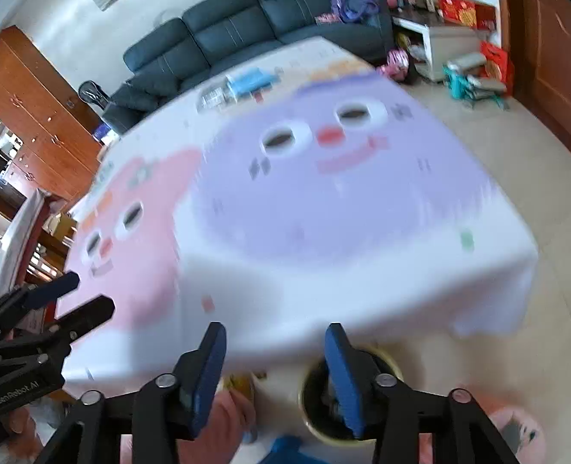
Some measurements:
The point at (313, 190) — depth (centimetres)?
Maybe 25.8 centimetres.
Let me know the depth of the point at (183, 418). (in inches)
Estimated at 2.3 inches.
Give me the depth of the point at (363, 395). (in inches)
2.6 inches or so.
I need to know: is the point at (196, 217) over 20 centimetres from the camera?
yes
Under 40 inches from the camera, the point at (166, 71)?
no
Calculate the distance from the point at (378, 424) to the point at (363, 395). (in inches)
roughly 0.5 inches
